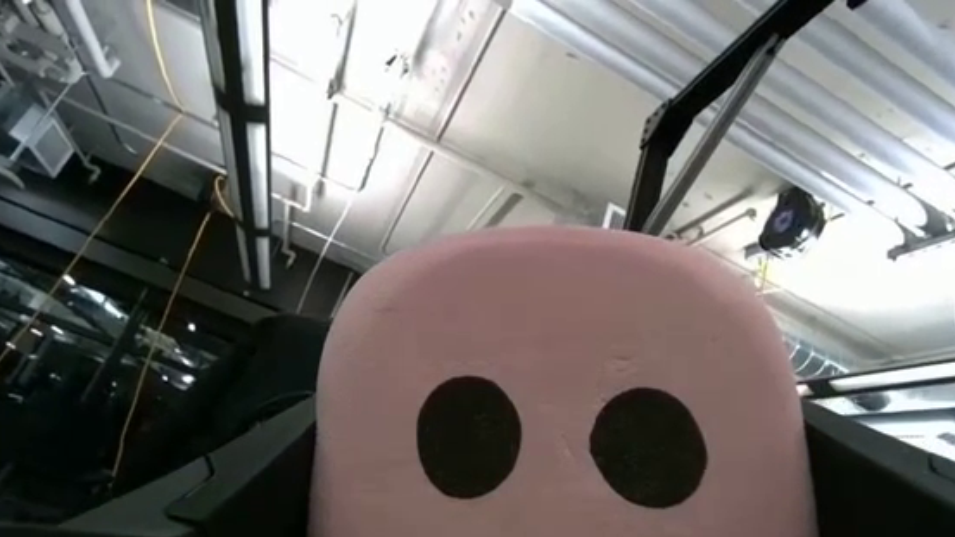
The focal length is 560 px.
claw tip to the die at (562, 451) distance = 33 mm
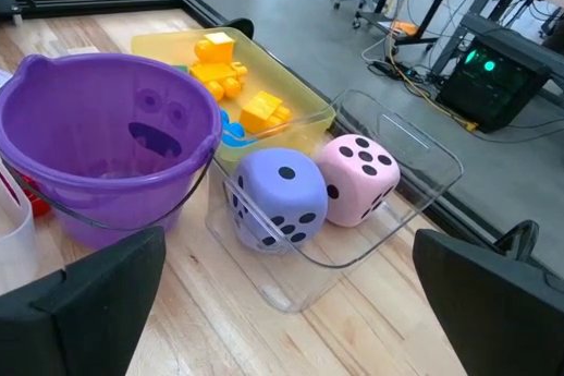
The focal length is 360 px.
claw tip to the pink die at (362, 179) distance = 282 mm
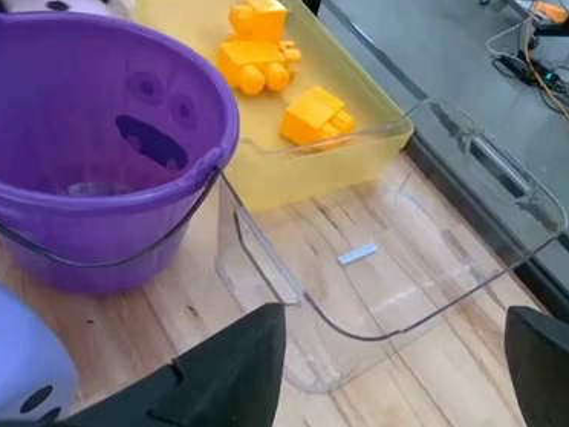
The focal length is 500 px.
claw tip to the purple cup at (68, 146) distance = 345 mm
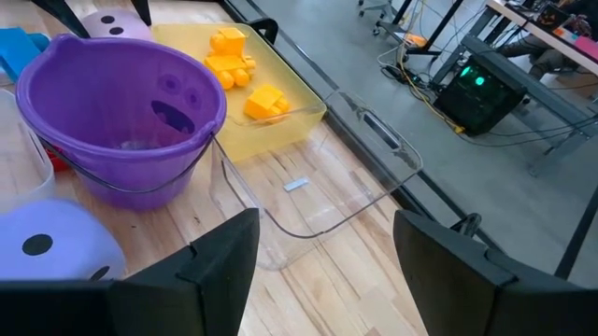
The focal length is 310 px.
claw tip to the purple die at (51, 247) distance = 229 mm
